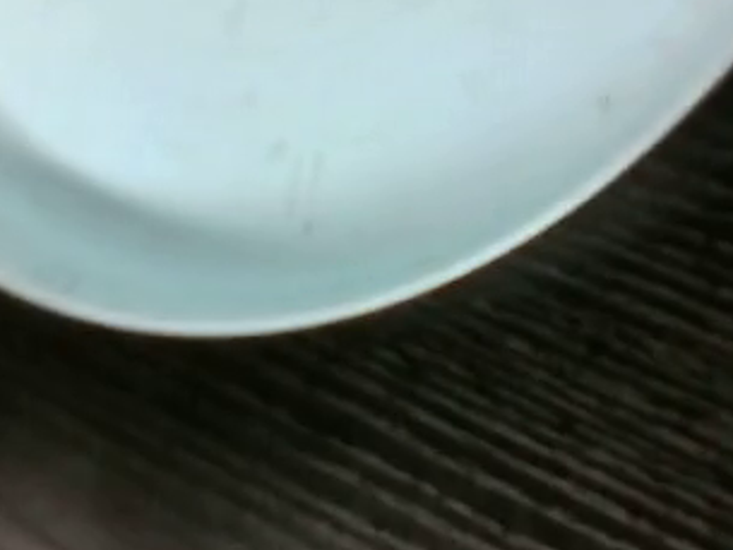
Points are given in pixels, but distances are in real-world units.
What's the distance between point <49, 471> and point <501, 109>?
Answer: That's roughly 9.9 cm.
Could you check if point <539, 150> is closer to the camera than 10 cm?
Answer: no
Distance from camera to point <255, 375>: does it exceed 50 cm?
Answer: no
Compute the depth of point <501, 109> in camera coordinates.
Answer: It's roughly 21.0 cm from the lens.
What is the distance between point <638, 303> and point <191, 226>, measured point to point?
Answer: Looks like 7.1 cm.
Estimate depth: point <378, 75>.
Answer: Roughly 21.8 cm from the viewpoint.
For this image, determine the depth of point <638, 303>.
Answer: Depth: 20.5 cm.
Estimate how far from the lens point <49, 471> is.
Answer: Its depth is about 24.4 cm.
